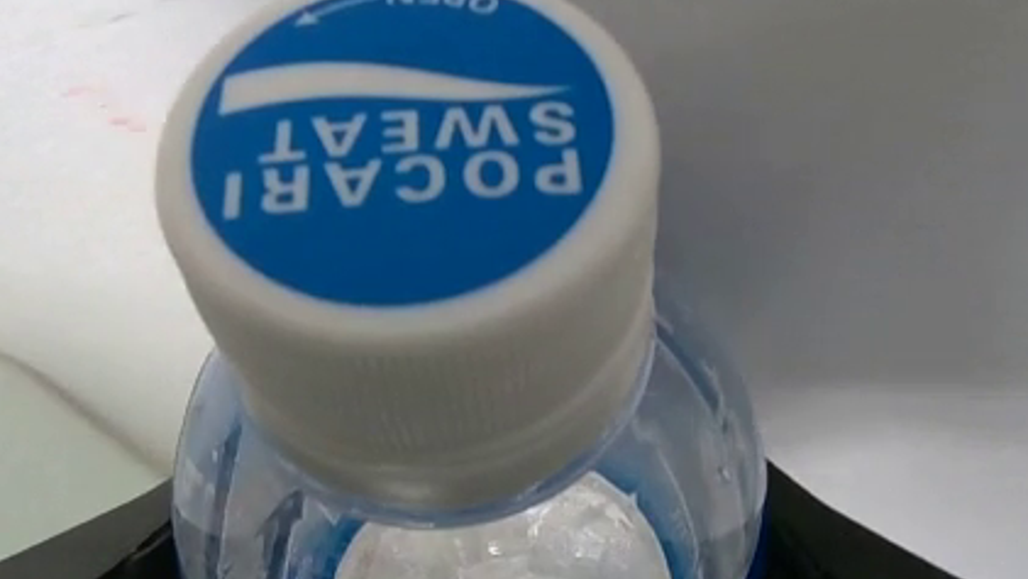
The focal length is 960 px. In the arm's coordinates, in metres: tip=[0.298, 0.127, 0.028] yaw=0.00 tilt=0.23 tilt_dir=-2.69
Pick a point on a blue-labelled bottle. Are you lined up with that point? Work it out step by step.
Blue-labelled bottle: at (470, 477)
Going straight down, the gripper lands at: (522, 345)
Gap right in the picture ≈ 0.008 m, ignoring height (the point only appears left of the landing spot because of the viewpoint)
Gap up in the picture ≈ 0.063 m, ignoring height (the point only appears below the landing spot because of the viewpoint)
Picture right, in the arm's axes = (cos(yaw), sin(yaw)) = (cos(0.00), sin(0.00)) = (1.000, 0.000)
Picture up, in the arm's axes = (-sin(yaw), cos(yaw)) = (0.000, 1.000)
Move = gap right × picture right + gap up × picture up = 0.008 × (1.000, 0.000) + 0.063 × (0.000, 1.000) = (0.008, 0.063) m
New position = tip + move = (0.298, 0.127) + (0.008, 0.063) = (0.306, 0.190) m
Distance to move = √(0.008² + 0.063²) = 0.064 m
Lined up (within 0.02 m)? 0.064 ≥ 0.02, so no
